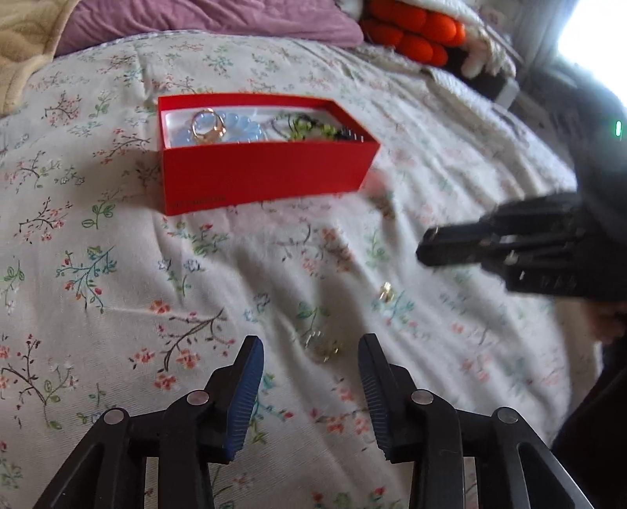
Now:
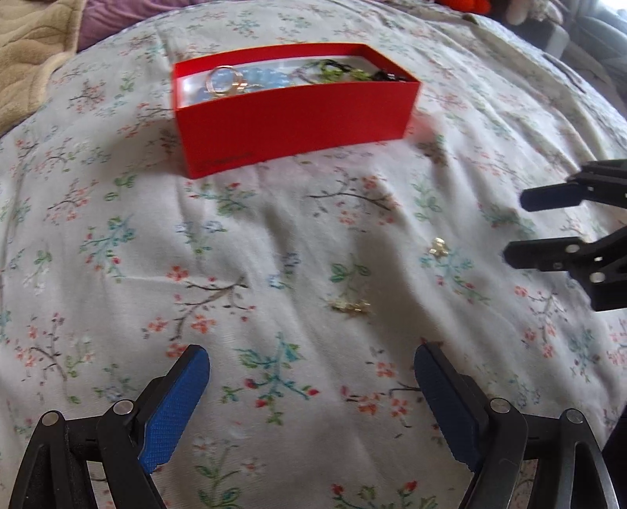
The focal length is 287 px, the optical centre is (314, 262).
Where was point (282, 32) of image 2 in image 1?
[253, 73]
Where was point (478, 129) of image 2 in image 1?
[424, 183]
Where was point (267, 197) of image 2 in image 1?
[239, 241]
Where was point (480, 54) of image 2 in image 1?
[431, 107]
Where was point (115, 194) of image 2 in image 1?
[93, 222]
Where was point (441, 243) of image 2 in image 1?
[388, 287]
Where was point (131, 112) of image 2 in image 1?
[107, 136]
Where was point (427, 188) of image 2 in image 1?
[377, 240]
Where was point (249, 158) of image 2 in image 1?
[221, 201]
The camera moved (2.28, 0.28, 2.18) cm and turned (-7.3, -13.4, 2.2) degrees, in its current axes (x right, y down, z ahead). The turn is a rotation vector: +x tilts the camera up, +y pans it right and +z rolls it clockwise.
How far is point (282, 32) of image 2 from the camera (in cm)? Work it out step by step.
Match in image 1: (253, 73)
Lens distortion: too large to triangulate
Depth by eye: about 30.8 cm
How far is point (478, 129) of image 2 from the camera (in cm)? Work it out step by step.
Match in image 1: (424, 183)
Lens distortion: too large to triangulate
Depth by eye: about 24.1 cm
